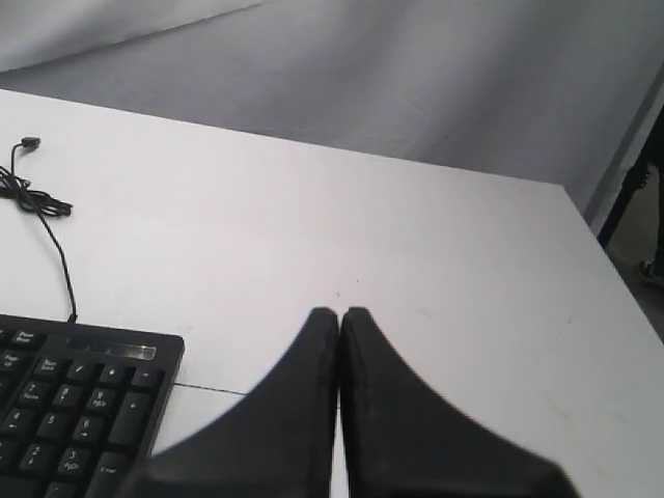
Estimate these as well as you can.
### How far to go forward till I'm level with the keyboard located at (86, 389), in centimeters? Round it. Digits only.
15

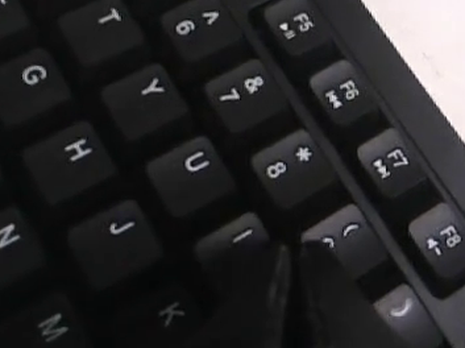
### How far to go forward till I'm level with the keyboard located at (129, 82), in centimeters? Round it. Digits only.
3

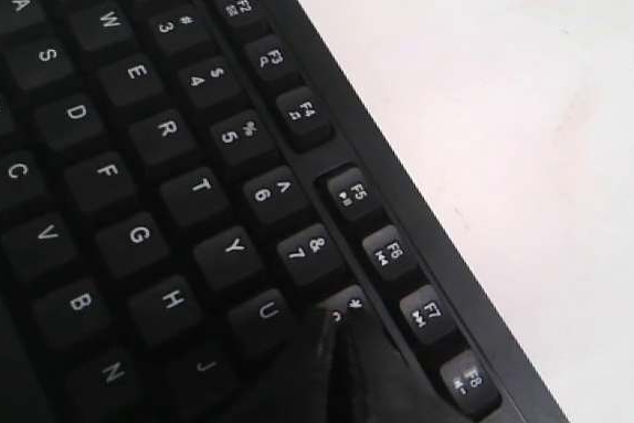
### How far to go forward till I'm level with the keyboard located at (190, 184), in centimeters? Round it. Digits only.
4

